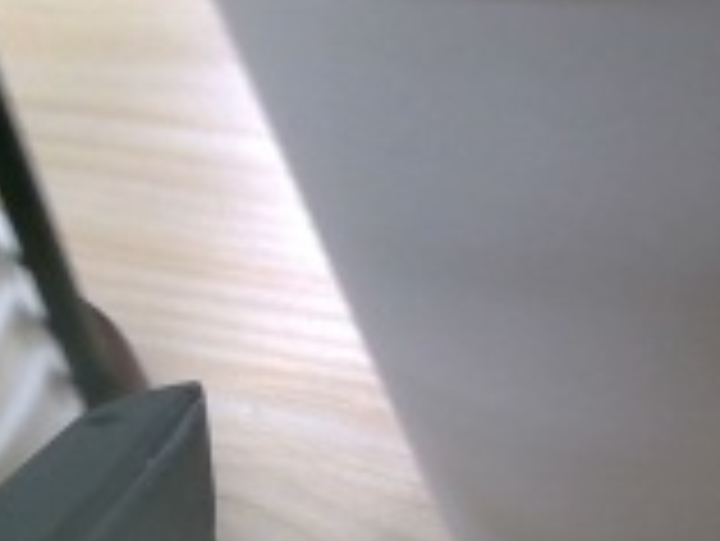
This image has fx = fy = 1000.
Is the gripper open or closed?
Can't tell from this view

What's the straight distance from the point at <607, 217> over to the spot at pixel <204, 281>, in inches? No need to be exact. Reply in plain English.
The point at <607, 217> and the spot at pixel <204, 281> sit about 6 inches from each other.

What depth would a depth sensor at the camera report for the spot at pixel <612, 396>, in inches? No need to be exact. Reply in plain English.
In camera coordinates, the spot at pixel <612, 396> has a depth of 4 inches.

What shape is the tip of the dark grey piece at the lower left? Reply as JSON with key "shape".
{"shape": "angular wedge"}

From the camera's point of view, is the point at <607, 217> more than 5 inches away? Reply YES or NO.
NO

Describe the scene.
A pale, light wood-grain surface runs diagonally through the view, bordered on the right by a large plain grey area. A dark grey, angular piece that looks like part of the gripper is at the lower left, with a dark strip above it along the left edge. The image is blurry, and no clear object to pick up is visible.

